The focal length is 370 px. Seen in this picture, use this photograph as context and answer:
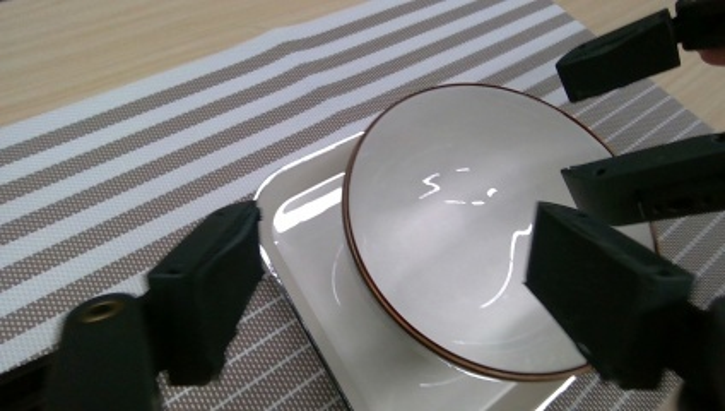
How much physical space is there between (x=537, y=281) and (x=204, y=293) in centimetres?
7.7

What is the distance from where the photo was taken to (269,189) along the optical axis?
0.608 ft

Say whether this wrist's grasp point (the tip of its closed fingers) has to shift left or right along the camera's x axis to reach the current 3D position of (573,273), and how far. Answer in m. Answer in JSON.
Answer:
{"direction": "right", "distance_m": 0.036}

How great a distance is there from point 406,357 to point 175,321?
0.124 meters

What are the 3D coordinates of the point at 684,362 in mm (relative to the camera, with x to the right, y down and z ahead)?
(53, 26, 60)

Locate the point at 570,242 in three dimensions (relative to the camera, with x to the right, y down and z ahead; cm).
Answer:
(4.5, 0.8, 8.0)

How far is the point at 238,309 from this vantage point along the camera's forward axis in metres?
0.084

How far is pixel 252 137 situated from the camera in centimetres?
21.7

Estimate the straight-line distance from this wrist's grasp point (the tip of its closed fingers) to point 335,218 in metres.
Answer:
0.086

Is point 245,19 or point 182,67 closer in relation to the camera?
point 182,67

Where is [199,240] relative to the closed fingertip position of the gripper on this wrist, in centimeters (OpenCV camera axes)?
(-4.4, 0.0, -3.5)

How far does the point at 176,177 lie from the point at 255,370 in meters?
0.109

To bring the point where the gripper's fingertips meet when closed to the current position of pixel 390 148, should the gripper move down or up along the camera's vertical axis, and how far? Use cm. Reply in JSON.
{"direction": "up", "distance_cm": 3.1}

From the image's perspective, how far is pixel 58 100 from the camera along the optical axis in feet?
0.704

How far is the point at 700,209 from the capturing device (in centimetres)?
10.5

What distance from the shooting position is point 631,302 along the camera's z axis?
0.064 m

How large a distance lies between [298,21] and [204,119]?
0.107 m

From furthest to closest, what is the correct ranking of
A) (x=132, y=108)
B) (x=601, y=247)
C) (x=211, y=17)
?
1. (x=211, y=17)
2. (x=132, y=108)
3. (x=601, y=247)

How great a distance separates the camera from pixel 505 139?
0.169 m

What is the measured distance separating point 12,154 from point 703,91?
0.457m

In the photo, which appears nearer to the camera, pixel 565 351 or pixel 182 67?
pixel 565 351

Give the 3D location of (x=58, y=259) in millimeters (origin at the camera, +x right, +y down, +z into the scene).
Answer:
(-143, 25, 174)

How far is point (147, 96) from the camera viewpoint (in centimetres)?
22.2

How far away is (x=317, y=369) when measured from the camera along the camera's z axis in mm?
164

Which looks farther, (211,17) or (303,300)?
(211,17)

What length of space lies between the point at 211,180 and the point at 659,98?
1.035 ft

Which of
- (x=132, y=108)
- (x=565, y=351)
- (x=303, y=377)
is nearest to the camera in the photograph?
(x=565, y=351)
